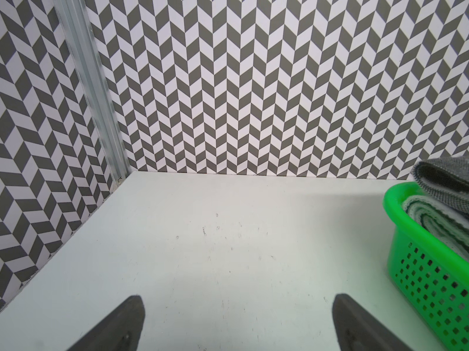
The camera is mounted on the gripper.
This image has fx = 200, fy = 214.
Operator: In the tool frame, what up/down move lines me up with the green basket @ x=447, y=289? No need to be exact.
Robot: 8 centimetres down
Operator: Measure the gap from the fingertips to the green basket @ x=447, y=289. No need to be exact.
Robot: 23 centimetres
